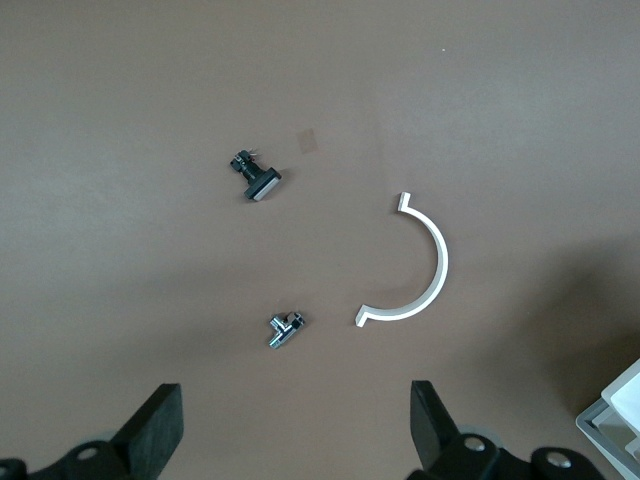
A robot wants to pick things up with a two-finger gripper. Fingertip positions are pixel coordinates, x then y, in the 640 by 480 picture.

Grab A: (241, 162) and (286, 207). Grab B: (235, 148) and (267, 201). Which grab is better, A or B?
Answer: B

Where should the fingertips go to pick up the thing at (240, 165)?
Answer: [[231, 154], [274, 193]]

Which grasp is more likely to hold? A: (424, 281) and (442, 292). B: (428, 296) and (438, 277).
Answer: A

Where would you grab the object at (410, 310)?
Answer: [[426, 275], [448, 282]]

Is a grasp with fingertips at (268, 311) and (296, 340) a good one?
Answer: Yes

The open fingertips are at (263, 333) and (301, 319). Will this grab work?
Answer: No

